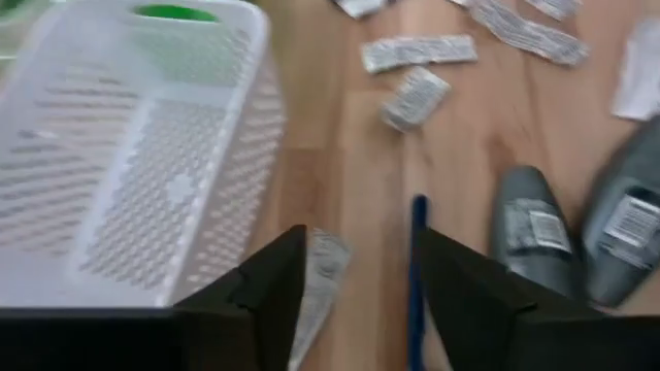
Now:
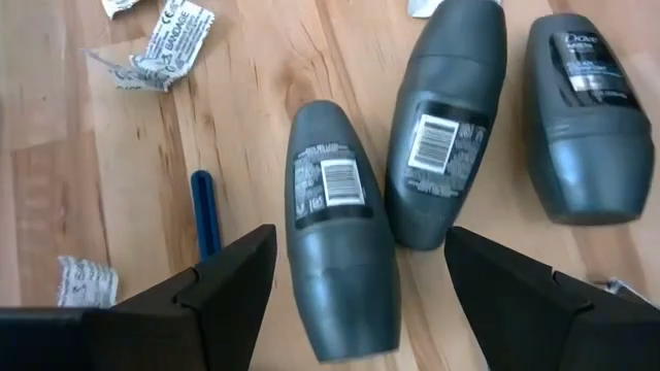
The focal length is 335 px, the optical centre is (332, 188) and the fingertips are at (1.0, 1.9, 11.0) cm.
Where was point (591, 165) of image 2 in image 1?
out of view
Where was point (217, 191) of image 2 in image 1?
[431, 211]
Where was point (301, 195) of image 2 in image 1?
[512, 231]
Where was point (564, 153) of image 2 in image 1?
out of view
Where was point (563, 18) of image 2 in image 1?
out of view
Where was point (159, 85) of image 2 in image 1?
[398, 125]
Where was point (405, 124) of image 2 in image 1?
[605, 199]
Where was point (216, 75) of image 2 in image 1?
[438, 128]
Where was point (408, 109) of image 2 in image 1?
[611, 188]
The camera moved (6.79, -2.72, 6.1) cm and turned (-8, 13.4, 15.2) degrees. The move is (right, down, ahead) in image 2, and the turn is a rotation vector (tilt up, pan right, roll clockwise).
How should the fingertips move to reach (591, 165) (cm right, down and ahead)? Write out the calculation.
In image 1: out of view, so can't triangulate
Depth ~ 13.7 cm
Right of the camera = (x - centre x) * depth / focal length = (591 - 332) * 13.7 / 335 = 10.6 cm
Down from the camera = (y - centre y) * depth / focal length = (165 - 188) * 13.7 / 335 = -0.9 cm
Offset = (right, down, depth) - fingertips = (10.6, -0.9, 13.7) - (1.0, 1.9, 11.0) = (9.6, -2.8, 2.7) cm
Between the fingers? no
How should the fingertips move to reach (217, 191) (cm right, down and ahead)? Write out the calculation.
In image 1: (431, 211)
Lens distortion: small
Without the rotation = (431, 211) rotated by (8, -13.4, -15.2) degrees = (347, 149)
Disparity in x = 347 - 217 = 130 px
Pixels from centre = 347 - 332 = 15 px
Depth = (focal length * move right - pixels from centre * move ahead) / disparity = (335 * 6.79 - 15 * 6.1) / 130 = (2274.65 - 91.5) / 130 = 2183.15 / 130 = 16.8 cm
Right of the camera = (x - centre x) * depth / focal length = (217 - 332) * 16.8 / 335 = -5.8 cm
Down from the camera = (y - centre y) * depth / focal length = (191 - 188) * 16.8 / 335 = 0.2 cm
Offset = (right, down, depth) - fingertips = (-5.8, 0.2, 16.8) - (1.0, 1.9, 11.0) = (-6.8, -1.7, 5.8) cm
Between the fingers? no
